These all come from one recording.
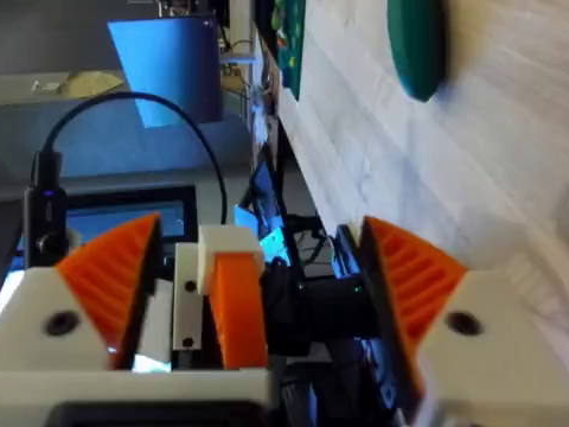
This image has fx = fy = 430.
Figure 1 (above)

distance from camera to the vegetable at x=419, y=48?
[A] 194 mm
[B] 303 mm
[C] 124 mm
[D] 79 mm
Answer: B
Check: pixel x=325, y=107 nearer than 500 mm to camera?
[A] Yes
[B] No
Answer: B
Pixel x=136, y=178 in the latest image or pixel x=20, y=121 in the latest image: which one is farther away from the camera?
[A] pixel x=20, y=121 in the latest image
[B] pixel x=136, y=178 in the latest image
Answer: B
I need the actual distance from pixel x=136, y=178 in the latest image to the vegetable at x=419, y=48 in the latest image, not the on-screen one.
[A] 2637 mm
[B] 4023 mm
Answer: A
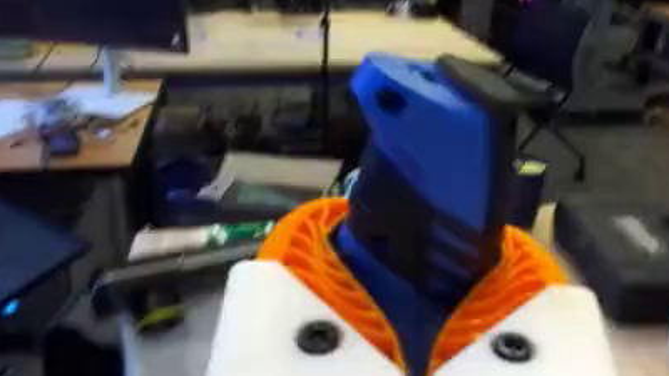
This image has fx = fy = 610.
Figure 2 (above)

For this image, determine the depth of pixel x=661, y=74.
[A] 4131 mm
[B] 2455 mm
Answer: A
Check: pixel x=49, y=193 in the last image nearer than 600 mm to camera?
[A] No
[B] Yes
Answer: A
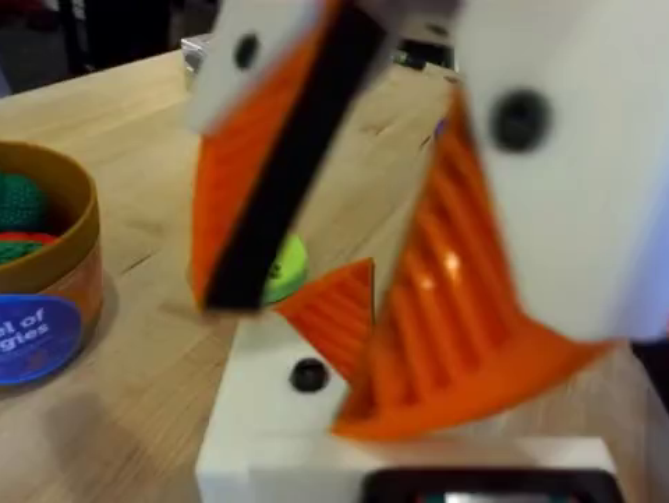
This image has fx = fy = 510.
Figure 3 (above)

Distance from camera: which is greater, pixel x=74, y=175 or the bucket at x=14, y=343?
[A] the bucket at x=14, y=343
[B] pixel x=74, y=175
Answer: B
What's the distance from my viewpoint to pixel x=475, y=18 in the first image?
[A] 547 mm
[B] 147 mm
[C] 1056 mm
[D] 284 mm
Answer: D
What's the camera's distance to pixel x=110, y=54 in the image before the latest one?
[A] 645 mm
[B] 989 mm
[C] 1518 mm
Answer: C
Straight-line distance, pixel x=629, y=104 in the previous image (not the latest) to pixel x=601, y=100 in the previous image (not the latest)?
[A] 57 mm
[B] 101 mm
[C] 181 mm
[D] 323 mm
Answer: C
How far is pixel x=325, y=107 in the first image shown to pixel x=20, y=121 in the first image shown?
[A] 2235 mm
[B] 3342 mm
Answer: A
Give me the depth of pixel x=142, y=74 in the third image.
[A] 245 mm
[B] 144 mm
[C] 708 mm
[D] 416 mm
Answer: C
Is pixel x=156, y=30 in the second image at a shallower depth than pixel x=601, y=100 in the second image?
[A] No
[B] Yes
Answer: B
